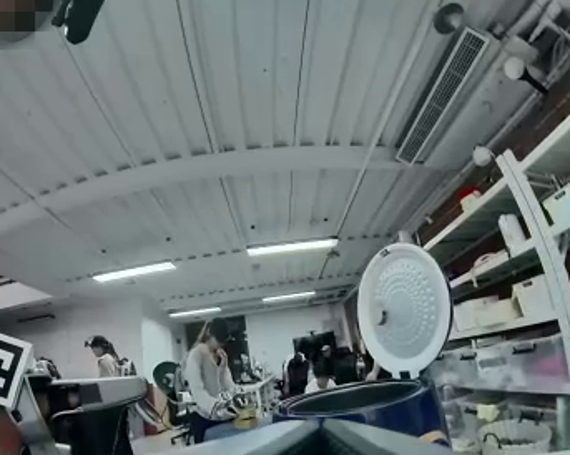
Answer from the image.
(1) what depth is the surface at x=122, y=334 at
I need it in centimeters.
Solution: I'd say 433.1 centimeters.
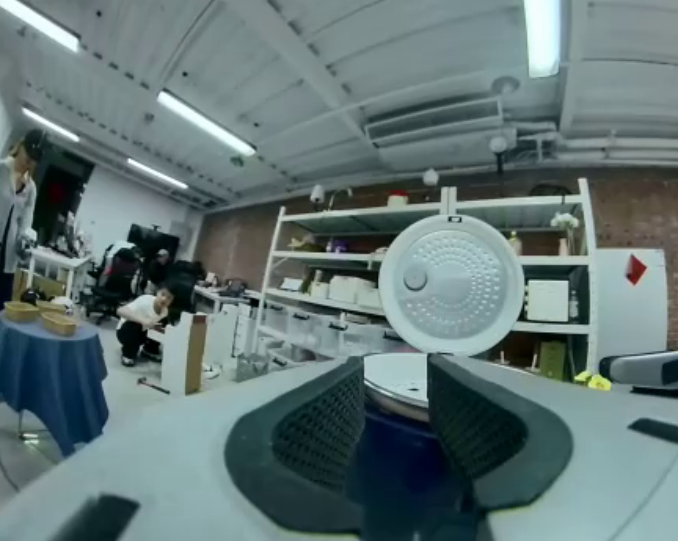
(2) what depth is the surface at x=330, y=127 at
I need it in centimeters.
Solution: I'd say 241.9 centimeters.
